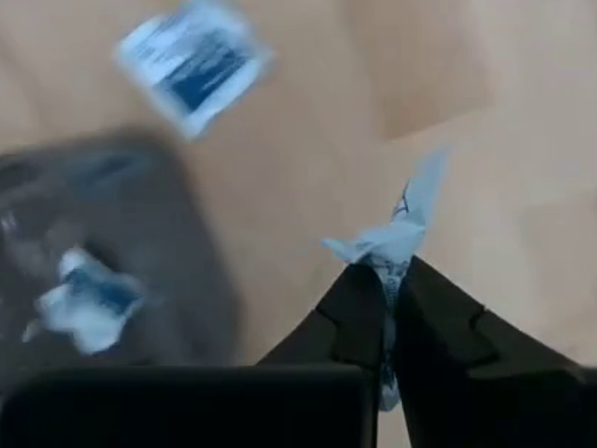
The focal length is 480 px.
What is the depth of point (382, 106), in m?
0.199
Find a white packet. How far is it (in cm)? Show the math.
Position in the image: (192, 56)
Edge pixels: (150, 97), (240, 15)
Size in the image = sqrt((240 - 150)^2 + (97 - 15)^2) = 122 px
True size ≈ 5.3 cm
Depth = focal length * true size / size in the image = 480 * 5.3 / 122 = 20.9 cm
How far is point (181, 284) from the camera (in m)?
0.234
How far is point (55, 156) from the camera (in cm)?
21.7
